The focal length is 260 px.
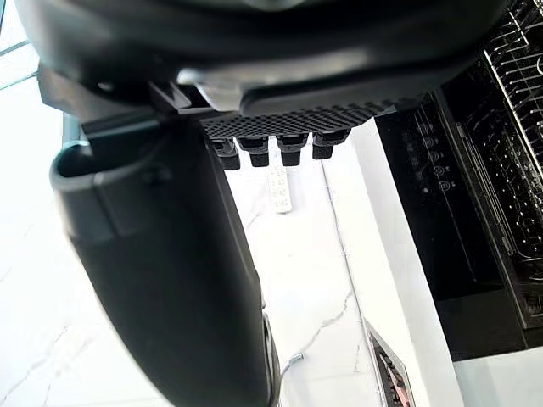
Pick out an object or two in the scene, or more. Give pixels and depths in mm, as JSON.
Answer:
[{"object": "rack", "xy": [517, 170], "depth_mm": 396}]

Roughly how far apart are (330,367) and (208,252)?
523 mm

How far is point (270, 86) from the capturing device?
0.062 meters

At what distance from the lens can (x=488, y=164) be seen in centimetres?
40.4

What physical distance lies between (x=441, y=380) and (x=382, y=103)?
0.299 meters

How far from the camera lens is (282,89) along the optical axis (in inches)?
2.46

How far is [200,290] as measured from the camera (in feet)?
0.198

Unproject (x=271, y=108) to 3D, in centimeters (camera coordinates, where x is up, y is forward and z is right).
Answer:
(2.7, 6.9, -0.1)

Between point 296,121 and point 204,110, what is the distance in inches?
1.29

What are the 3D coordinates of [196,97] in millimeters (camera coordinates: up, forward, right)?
(29, 67, -21)

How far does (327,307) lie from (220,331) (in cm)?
47.8

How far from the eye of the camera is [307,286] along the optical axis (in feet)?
1.695

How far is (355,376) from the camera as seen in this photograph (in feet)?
1.525

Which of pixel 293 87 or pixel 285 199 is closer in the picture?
pixel 293 87

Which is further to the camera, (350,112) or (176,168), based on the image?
(350,112)

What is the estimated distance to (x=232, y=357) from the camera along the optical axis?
71mm

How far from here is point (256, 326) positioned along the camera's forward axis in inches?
2.99

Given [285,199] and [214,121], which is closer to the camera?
[214,121]
